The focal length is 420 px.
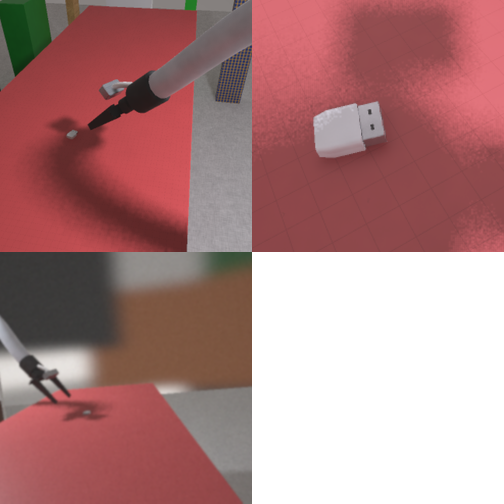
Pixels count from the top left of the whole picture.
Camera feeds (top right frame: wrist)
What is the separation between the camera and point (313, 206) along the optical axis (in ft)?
0.578

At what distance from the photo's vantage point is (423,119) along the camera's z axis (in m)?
0.189

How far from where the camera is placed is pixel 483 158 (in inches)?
6.76

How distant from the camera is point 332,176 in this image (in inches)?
7.18

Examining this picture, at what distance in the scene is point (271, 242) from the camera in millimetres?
171

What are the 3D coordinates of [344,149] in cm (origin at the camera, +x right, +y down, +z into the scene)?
(-1.4, 1.0, 18.1)

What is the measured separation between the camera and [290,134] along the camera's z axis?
0.656 ft

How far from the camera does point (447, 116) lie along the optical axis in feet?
0.614

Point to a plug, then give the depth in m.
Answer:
(348, 130), 0.183 m

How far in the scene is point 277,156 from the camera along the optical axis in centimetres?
19.4

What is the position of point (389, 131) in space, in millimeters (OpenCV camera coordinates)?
(5, 2, 189)
